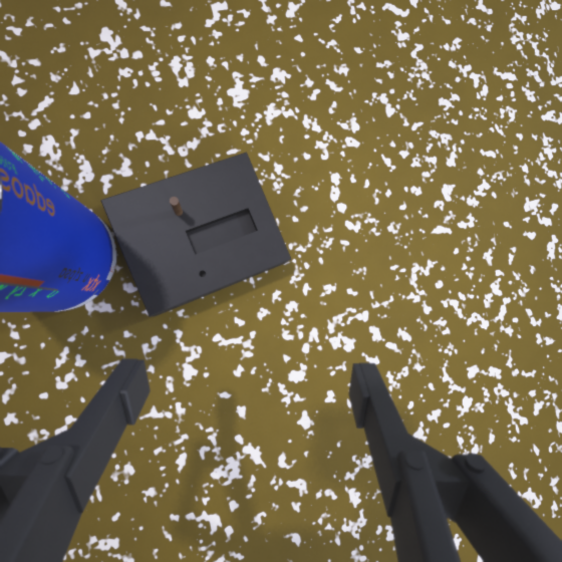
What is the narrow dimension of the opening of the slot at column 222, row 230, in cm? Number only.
1.5
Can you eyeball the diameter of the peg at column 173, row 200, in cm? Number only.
0.5
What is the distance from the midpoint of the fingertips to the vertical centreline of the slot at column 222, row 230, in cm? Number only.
7.3
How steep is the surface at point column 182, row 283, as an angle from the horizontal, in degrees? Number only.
0
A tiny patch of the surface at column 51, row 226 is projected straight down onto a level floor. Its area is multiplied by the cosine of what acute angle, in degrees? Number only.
90
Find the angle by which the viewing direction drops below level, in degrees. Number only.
79
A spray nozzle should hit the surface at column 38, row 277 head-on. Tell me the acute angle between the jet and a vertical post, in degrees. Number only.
90
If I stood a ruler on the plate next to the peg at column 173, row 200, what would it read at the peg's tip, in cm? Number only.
2.1
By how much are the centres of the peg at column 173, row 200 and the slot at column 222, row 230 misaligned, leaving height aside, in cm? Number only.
2.8
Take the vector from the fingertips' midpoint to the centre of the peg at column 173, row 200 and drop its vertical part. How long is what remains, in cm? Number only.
9.0
